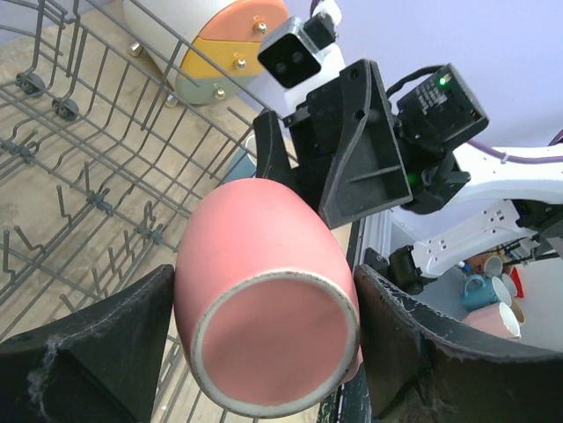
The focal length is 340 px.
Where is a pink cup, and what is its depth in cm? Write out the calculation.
Location: (266, 313)
Edges: (176, 319), (351, 275)
Size in pixels = sqrt((351 - 176)^2 + (319 - 275)^2) = 180 px
Real size: about 6.4 cm
Distance from the camera = focal length * real size / size in pixels = 340 * 6.4 / 180 = 12.1 cm
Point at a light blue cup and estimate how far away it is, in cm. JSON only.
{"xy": [481, 293], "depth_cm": 90.6}
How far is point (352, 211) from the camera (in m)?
0.21
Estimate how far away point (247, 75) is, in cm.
67.3
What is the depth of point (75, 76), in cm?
51.5
